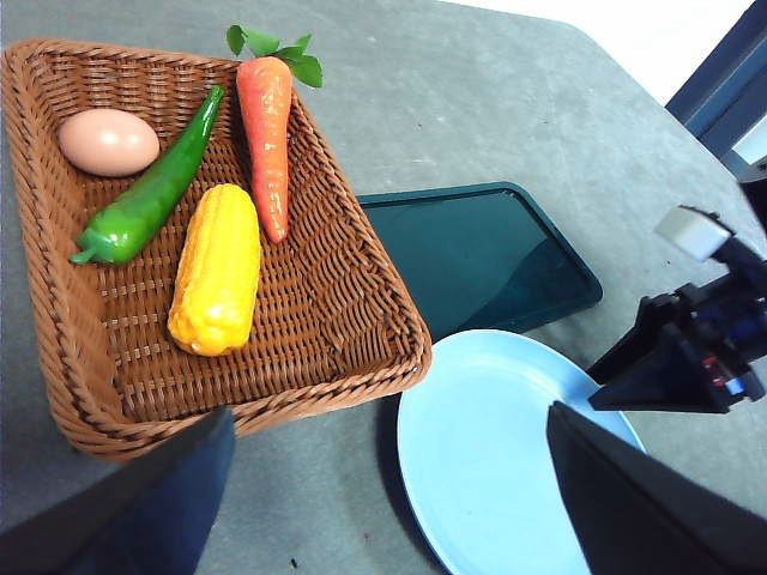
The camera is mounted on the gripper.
Q: The corn — how wide is it in reality (metres)? Digits only.
A: 0.045
Q: Figure out whether the plate @ [475, 460] or the green pepper is nearer the camera.
A: green pepper
Q: How far away from the viewer does the carrot @ [265, 84] sit (metres)? Digits only.
A: 0.397
